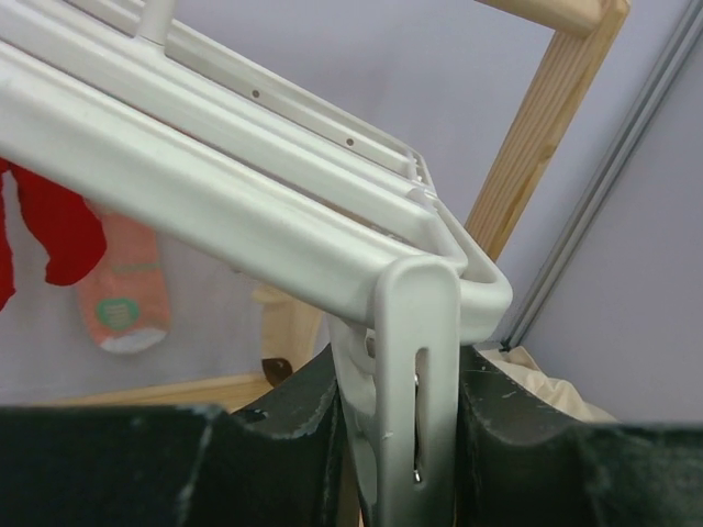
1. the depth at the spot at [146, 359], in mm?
I'd say 649 mm.
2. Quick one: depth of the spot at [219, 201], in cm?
10.2 cm, roughly.
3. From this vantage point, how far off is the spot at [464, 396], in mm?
I'd say 84 mm.
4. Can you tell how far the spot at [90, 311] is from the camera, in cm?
57.3 cm or so.
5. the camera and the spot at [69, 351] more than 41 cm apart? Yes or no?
Yes.
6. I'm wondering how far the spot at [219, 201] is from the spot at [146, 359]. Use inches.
Estimated: 24.1 in.
